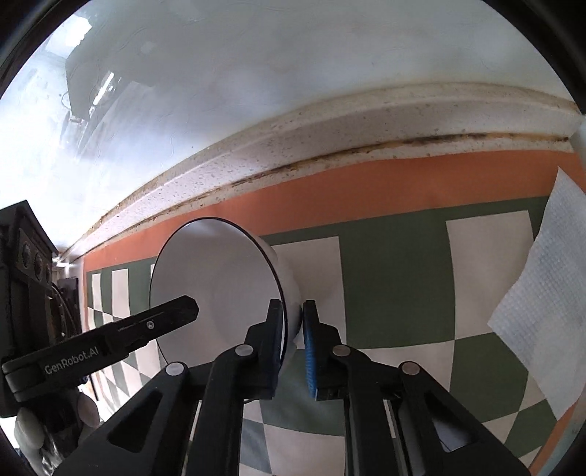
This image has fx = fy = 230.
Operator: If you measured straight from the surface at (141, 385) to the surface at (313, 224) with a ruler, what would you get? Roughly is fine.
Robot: 35 centimetres.
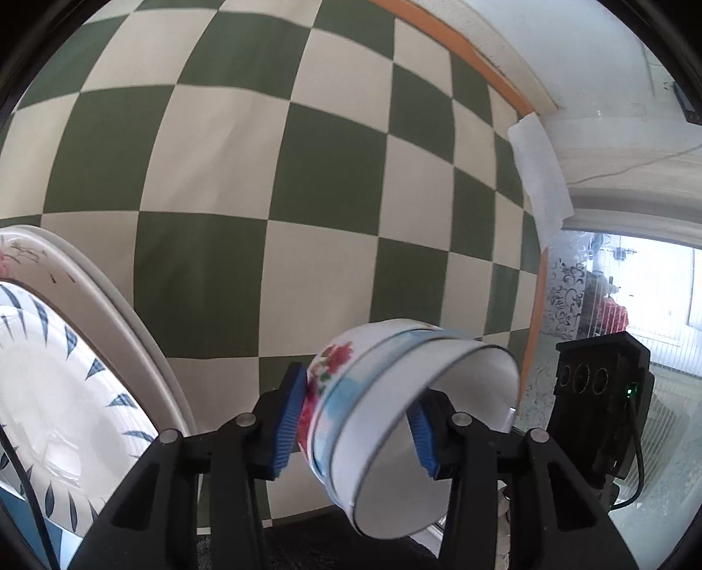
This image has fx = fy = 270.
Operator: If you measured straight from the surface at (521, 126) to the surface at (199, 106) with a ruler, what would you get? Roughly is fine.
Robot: 37 centimetres.
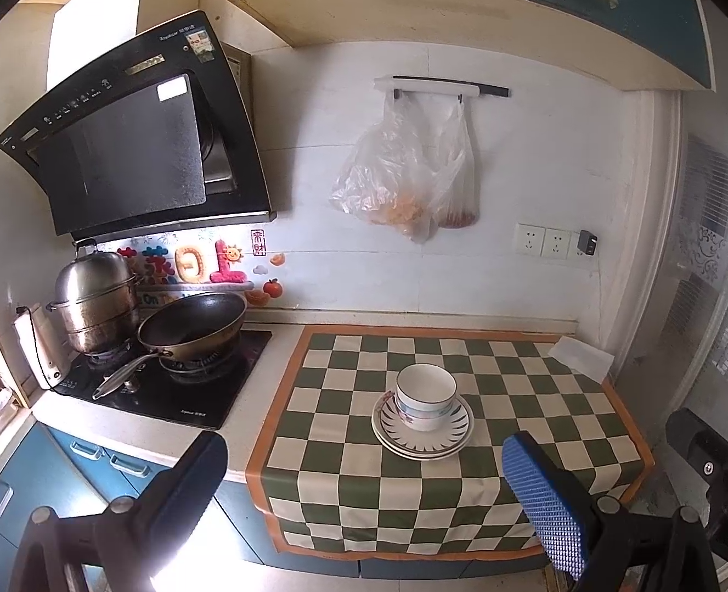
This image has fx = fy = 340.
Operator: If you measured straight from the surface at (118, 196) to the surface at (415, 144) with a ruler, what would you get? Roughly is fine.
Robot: 74 centimetres.
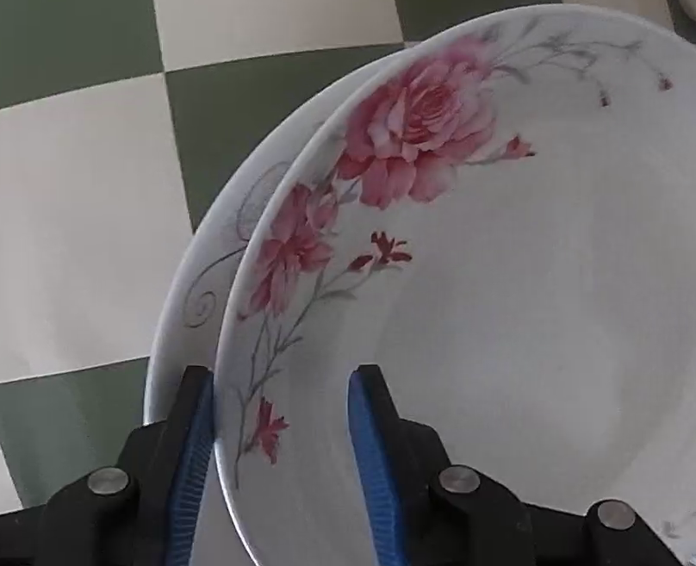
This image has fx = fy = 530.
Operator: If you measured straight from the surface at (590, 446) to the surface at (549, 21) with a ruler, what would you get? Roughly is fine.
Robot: 13 centimetres.
